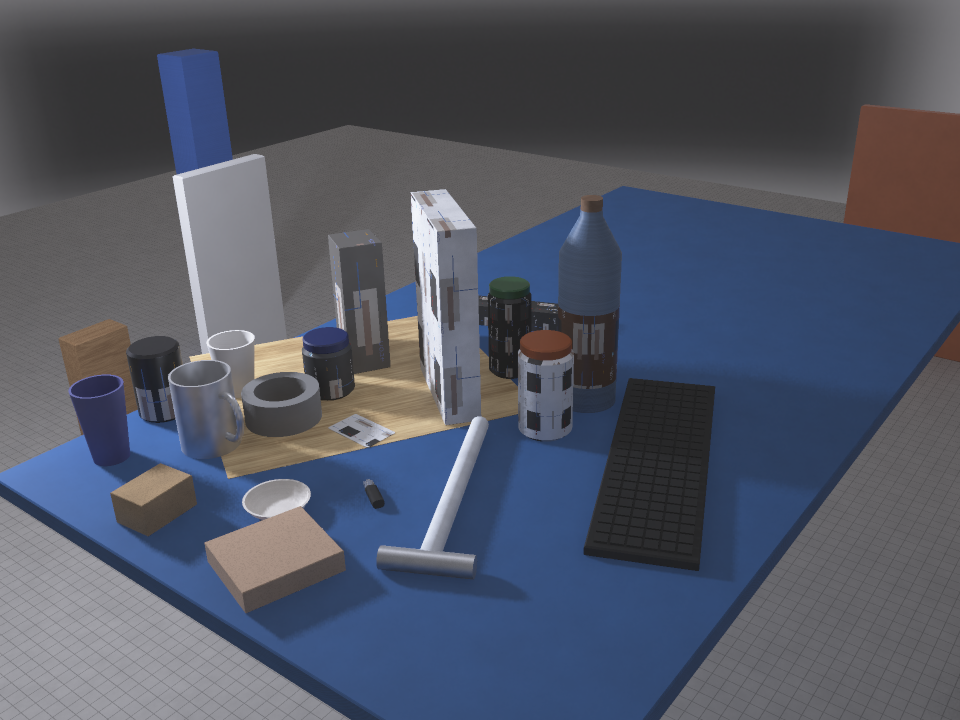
[request] Distance from camera to the bottle @ column 591, row 306: does it exceed 2 m? (Y/N)
[reply] N
[request] Distance from camera to pixel column 556, row 438: does it exceed 0.57 m? (Y/N)
[reply] Y
[request] Distance from camera to the can @ column 153, row 376: does it exceed 0.67 m? (Y/N)
[reply] Y
[request] Distance from camera to the mug @ column 206, row 409: does it exceed 0.8 m? (Y/N)
[reply] Y
[request] Distance from camera to pixel column 511, row 360: does it exceed 0.69 m? (Y/N)
[reply] Y
